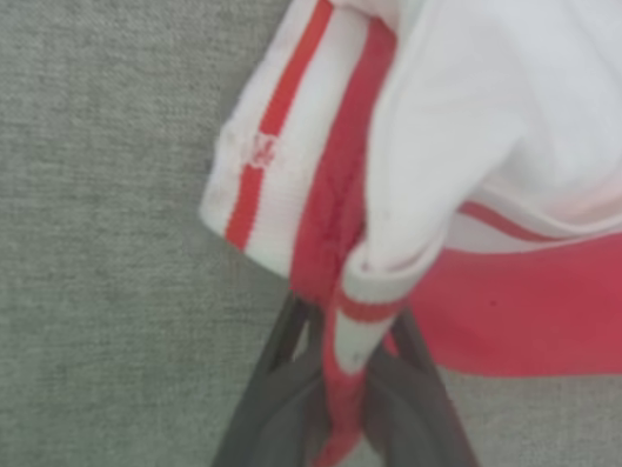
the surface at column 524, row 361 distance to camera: 154 millimeters
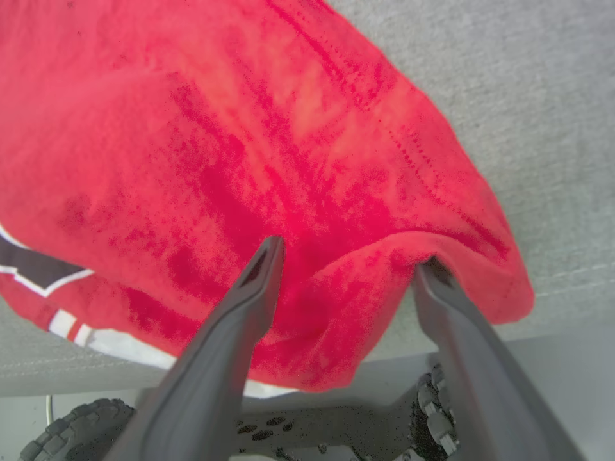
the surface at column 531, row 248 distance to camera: 105 millimeters
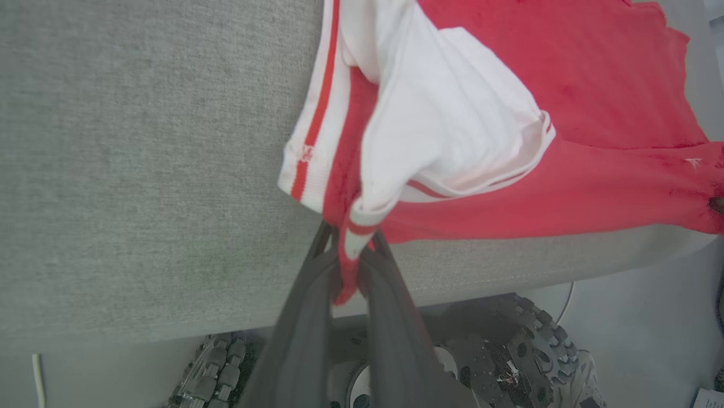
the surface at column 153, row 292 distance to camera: 128 millimeters
